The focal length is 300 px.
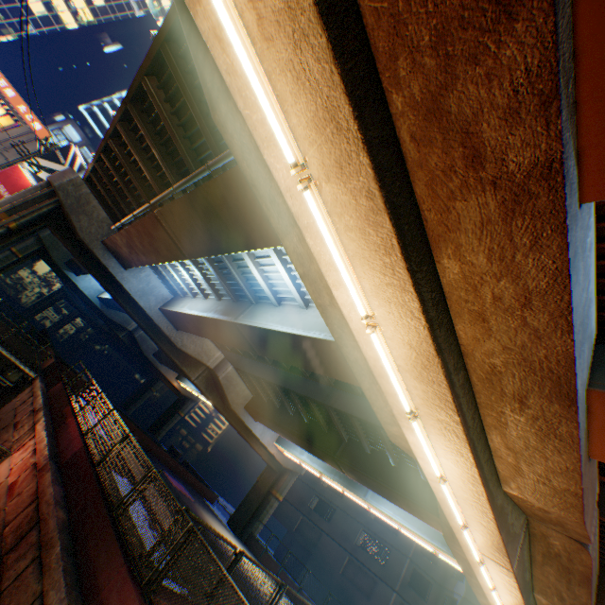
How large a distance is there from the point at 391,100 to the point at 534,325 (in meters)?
3.28

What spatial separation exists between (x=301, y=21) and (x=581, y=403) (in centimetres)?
631

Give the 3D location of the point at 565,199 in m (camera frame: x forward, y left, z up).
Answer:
(2.91, -2.54, 0.99)

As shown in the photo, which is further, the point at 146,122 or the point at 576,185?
the point at 146,122

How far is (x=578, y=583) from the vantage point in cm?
884

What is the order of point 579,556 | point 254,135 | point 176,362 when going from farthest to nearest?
1. point 176,362
2. point 579,556
3. point 254,135

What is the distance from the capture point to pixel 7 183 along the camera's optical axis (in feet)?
83.1

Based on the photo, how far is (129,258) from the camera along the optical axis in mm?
17703

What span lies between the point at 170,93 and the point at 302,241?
728 centimetres

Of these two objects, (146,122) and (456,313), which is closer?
(456,313)

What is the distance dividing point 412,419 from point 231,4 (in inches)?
263

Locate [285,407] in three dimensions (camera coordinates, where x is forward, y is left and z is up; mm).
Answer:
(23891, 1307, -8324)

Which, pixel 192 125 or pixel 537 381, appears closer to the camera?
pixel 537 381

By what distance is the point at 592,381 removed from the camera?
199 inches

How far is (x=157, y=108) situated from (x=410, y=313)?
10118mm

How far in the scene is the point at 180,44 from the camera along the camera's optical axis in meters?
7.91

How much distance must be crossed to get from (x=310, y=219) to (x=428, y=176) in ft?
5.19

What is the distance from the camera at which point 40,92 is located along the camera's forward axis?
46.2 meters

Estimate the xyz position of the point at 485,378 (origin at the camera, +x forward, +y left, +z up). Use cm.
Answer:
(509, -308, -128)

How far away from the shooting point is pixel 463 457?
5.95 m

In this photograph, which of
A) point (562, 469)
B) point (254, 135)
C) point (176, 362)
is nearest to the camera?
point (254, 135)

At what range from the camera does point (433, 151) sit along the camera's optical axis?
333cm

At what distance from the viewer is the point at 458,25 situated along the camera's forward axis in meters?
2.57
